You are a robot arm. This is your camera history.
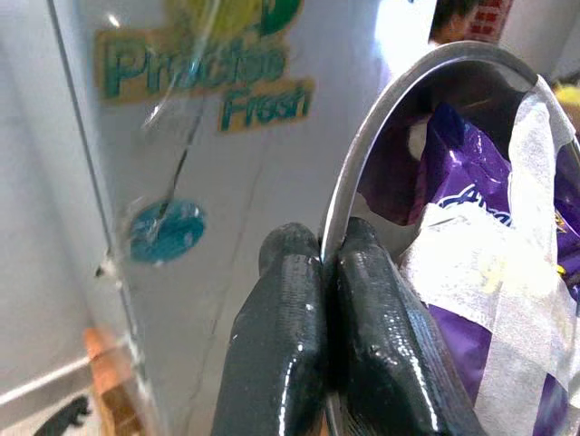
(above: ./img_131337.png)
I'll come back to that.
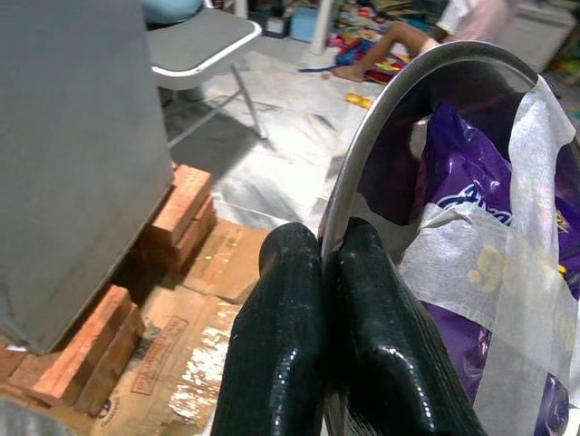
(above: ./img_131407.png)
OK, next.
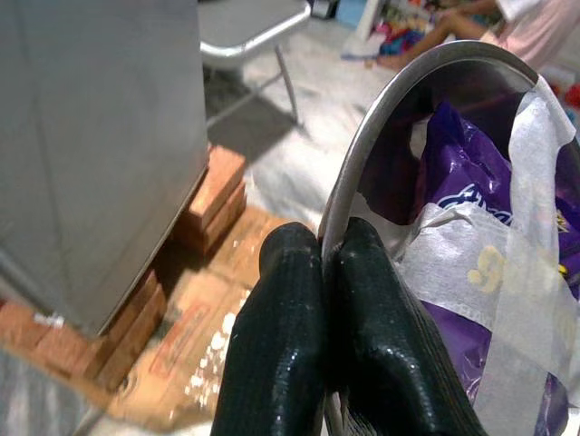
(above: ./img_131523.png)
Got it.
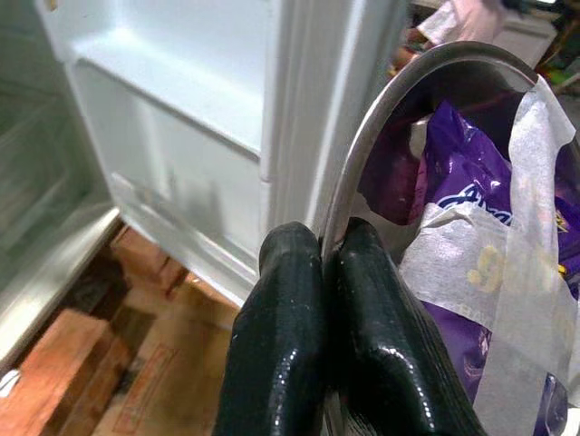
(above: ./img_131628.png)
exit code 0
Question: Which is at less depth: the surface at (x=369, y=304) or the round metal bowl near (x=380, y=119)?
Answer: The surface at (x=369, y=304)

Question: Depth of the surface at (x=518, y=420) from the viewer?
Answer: ~4.4 inches

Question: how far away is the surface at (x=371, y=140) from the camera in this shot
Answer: ~3.4 inches

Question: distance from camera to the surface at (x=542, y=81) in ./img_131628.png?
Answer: ~5.8 inches

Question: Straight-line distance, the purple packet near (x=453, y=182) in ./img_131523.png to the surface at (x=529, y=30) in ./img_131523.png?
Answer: ~56.8 inches

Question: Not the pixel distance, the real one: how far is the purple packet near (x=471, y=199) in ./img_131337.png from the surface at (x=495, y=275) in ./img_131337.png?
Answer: ~1.0 inches

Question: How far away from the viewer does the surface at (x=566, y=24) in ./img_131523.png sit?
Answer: ~46.2 inches

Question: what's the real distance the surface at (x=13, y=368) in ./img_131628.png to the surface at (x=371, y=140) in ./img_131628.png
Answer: ~28.8 inches

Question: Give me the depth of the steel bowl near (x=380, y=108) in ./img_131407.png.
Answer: ~3.6 inches

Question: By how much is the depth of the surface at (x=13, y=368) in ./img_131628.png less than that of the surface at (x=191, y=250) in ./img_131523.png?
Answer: 12.5 inches

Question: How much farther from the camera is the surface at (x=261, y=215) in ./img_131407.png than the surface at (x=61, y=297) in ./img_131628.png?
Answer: 17.3 inches

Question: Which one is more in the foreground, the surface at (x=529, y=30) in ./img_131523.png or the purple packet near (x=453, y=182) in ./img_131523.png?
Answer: The purple packet near (x=453, y=182) in ./img_131523.png

